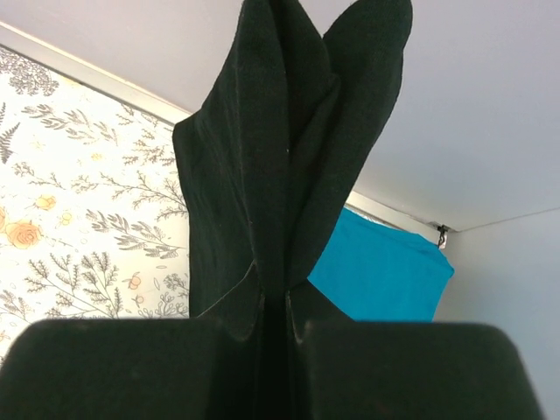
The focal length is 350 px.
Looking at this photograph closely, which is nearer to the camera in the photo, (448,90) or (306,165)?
(306,165)

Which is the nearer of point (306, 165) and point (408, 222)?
point (306, 165)

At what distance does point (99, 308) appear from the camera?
0.354m

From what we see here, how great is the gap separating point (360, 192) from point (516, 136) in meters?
0.215

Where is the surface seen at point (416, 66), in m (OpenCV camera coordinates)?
(0.105, -0.113, 0.262)

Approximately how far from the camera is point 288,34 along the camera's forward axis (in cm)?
10.4

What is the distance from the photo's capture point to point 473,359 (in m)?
0.032

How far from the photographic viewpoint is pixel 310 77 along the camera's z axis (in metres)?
0.105

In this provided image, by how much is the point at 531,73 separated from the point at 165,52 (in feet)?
1.046

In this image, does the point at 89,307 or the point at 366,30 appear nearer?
the point at 366,30

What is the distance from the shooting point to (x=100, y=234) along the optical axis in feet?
1.214

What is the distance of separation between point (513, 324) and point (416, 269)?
0.111 metres

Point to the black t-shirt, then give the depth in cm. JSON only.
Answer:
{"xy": [272, 174], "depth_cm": 10.4}

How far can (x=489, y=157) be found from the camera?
331 millimetres

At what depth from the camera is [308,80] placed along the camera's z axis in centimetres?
10.5

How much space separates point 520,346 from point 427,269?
0.383 feet

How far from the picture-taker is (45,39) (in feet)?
1.305

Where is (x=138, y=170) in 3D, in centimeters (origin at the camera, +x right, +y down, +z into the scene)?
(-16.4, -5.1, 39.7)
